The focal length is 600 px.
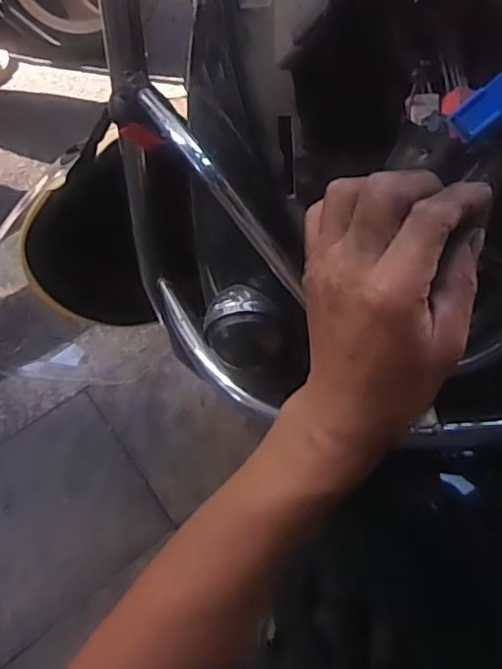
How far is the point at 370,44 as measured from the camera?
1.175ft

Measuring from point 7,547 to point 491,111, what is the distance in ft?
3.114

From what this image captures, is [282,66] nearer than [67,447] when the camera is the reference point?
Yes

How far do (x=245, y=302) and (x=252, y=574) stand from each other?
0.159m

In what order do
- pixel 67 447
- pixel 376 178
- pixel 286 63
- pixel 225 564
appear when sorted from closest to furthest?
pixel 376 178 < pixel 286 63 < pixel 225 564 < pixel 67 447

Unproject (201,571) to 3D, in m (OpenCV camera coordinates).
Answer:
(-0.026, 0.127, 0.359)

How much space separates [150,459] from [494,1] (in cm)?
88.4

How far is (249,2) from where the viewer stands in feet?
1.025

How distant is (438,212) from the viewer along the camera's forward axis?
265 mm

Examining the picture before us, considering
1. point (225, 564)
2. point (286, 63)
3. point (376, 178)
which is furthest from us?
point (225, 564)

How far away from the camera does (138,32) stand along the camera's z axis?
360 millimetres

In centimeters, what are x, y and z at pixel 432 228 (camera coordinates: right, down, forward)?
(8.2, -4.8, 26.4)

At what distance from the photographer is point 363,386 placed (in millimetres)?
282

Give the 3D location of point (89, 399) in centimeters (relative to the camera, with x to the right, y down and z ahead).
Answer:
(-25.7, 9.9, 102.4)

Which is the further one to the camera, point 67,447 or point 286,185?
point 67,447

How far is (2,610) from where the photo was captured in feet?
3.176

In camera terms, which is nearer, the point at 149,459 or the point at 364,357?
the point at 364,357

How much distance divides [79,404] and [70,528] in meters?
0.183

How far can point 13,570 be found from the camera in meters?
0.980

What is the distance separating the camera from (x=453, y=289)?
289 millimetres

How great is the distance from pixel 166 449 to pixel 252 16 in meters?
0.834

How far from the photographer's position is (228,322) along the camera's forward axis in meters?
0.395

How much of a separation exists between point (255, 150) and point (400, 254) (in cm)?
11.9
